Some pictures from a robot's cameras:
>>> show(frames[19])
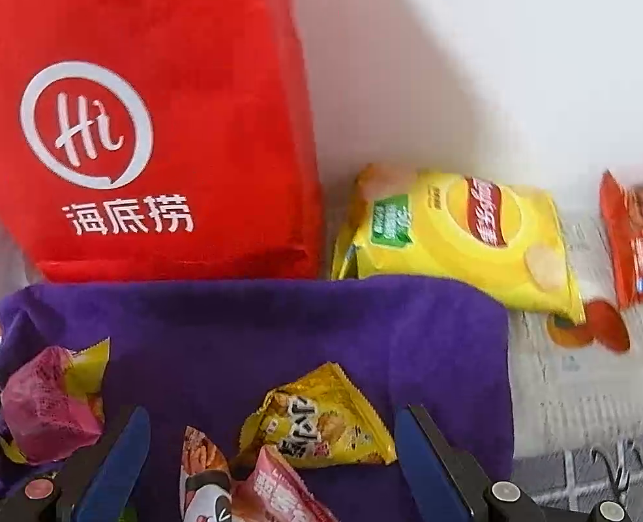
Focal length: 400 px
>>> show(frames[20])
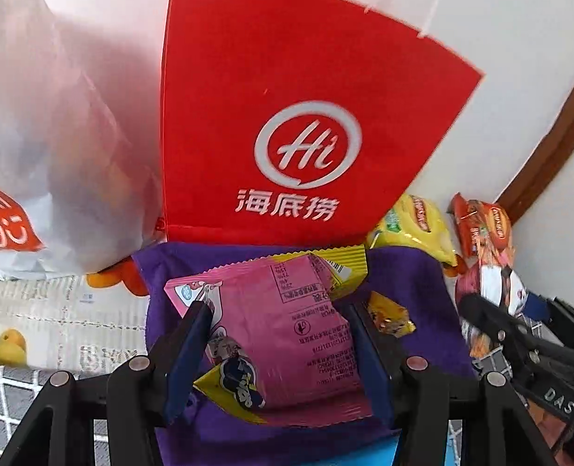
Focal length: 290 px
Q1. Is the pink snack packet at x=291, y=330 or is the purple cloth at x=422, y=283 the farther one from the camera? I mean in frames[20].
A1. the purple cloth

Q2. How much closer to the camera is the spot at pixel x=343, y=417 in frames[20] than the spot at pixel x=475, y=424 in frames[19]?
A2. 0.090 meters

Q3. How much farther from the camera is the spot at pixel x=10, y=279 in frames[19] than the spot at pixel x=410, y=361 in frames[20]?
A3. 0.200 meters

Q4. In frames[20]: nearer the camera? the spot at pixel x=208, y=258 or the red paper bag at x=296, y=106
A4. the red paper bag at x=296, y=106

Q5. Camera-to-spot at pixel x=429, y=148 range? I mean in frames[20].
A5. ~0.224 meters

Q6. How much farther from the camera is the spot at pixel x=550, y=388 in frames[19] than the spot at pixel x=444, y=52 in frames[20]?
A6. 0.077 meters

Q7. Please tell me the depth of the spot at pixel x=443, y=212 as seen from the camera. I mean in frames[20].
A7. ~0.520 meters

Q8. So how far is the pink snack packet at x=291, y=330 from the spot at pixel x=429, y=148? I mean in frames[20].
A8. ~0.207 meters

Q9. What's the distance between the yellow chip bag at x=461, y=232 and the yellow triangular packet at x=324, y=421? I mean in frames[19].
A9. ~0.162 meters

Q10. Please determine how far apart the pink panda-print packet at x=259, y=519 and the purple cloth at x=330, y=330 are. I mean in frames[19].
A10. ~0.133 meters

